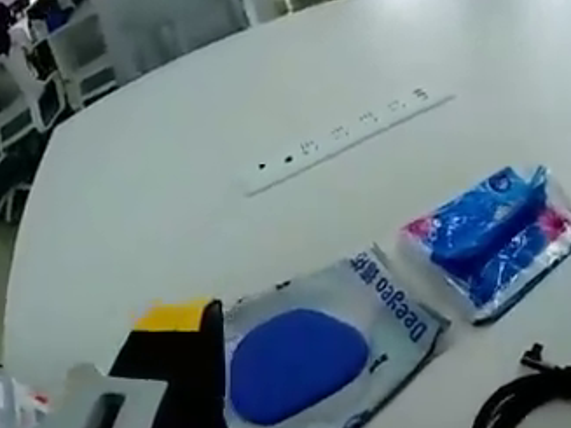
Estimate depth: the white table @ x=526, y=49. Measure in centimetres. 45.9 cm
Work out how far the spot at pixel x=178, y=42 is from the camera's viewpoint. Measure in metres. 1.032 m
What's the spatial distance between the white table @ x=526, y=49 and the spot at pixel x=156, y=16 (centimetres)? 100.8 cm
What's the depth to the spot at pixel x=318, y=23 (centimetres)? 74.8 cm
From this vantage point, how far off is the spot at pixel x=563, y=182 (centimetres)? 28.1 cm
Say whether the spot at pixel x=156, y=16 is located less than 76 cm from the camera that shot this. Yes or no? no
